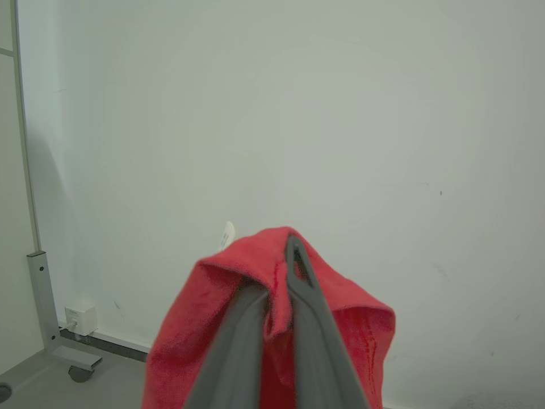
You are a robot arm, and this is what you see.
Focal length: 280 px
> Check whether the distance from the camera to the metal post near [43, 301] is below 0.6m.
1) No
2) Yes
1
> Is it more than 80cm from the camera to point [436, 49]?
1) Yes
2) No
2
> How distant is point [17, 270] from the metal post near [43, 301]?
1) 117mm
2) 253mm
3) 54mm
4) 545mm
1
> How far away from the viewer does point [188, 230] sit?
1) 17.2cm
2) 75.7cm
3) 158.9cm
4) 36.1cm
2
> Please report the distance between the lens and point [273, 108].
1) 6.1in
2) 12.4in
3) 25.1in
3
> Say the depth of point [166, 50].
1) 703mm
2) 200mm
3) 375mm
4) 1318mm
1
